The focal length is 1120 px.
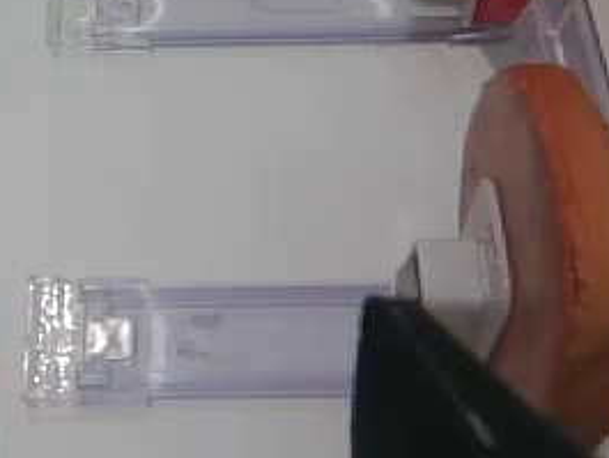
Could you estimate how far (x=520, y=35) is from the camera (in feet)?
1.301

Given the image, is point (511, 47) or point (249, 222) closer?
point (249, 222)

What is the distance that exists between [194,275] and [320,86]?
82 millimetres

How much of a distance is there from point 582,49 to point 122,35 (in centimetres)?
15.6

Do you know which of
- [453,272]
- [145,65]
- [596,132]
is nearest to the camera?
[596,132]

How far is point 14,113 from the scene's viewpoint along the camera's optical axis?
0.367m

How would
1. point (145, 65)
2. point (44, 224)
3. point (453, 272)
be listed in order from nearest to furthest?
point (453, 272)
point (44, 224)
point (145, 65)

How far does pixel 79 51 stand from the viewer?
0.381 metres

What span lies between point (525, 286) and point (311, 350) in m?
0.080

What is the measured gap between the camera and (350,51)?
1.275 ft

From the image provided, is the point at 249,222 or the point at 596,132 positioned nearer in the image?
the point at 596,132

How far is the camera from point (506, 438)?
93 mm

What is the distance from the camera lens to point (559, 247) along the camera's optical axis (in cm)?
25.3

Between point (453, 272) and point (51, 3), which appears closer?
point (453, 272)

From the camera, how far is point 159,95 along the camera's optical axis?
14.74 inches

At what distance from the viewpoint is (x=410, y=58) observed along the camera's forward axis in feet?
1.275

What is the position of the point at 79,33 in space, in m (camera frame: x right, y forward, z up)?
(-0.078, 0.385, 0.068)

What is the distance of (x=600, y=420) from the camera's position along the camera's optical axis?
0.877 feet

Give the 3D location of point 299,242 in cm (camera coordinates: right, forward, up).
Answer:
(-0.2, 35.3, -0.4)

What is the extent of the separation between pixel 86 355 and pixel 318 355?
6.7 centimetres

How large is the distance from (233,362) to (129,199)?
0.063 metres

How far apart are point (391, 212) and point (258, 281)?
4.9cm

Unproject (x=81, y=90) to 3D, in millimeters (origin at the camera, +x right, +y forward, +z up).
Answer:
(-75, 373, 46)
